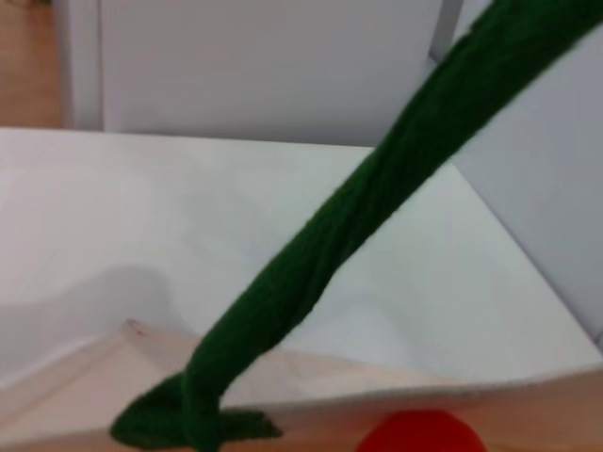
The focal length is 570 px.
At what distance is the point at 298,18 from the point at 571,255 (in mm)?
383

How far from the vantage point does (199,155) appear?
25.05 inches

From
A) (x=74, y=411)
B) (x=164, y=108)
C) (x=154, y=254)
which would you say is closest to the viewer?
(x=74, y=411)

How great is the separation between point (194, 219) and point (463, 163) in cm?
34.5

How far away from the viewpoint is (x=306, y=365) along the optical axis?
407 millimetres

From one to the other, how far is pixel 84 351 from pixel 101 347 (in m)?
0.011

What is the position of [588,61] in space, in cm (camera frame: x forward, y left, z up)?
(48.9, -23.8, 14.1)

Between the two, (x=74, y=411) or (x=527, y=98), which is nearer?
(x=74, y=411)

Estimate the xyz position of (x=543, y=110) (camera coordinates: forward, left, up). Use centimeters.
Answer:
(54.9, -22.4, 11.1)

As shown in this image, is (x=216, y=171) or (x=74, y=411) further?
(x=216, y=171)

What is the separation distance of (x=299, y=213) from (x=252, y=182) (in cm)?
7.1

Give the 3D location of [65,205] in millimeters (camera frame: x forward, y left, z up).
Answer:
(519, 218, 20)

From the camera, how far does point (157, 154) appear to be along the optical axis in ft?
2.050

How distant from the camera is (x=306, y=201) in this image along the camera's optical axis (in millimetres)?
589

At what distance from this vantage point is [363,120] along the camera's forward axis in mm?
750

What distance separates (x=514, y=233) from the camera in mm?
593

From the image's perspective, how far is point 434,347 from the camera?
0.442m

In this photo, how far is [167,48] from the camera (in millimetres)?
624

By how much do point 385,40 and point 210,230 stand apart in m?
0.341

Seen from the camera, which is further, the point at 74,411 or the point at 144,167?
the point at 144,167

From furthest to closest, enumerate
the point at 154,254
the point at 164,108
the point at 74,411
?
1. the point at 164,108
2. the point at 154,254
3. the point at 74,411

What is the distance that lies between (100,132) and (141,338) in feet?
1.077

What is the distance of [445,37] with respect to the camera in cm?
71.4
